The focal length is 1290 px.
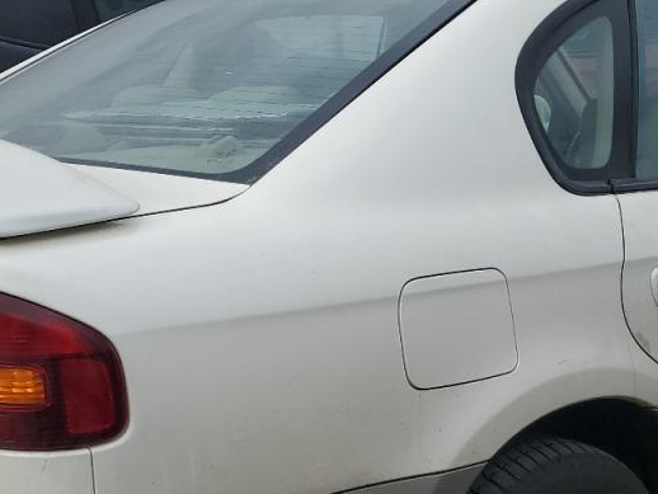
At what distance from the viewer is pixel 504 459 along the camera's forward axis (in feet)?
6.97

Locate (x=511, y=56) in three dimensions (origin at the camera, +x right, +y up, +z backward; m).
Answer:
(0.33, 0.34, -2.33)

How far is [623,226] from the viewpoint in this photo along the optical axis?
2345 millimetres

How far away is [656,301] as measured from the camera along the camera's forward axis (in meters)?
2.36

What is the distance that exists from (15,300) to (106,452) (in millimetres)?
227

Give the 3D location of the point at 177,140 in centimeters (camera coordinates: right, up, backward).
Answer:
(-26, 18, -226)

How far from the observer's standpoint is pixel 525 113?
2.30 m

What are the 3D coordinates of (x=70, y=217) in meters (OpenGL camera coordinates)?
(-0.35, 0.04, -1.75)

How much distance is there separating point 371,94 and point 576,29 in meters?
0.56

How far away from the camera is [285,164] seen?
2001 mm

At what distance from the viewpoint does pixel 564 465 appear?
2.18m

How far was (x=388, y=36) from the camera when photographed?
2.36m

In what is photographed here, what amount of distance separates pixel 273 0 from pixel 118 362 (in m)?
1.34

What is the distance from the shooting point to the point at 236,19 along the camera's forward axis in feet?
9.10

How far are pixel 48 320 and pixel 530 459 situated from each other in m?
0.88

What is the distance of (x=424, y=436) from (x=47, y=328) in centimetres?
61

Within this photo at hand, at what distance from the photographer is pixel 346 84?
86.8 inches
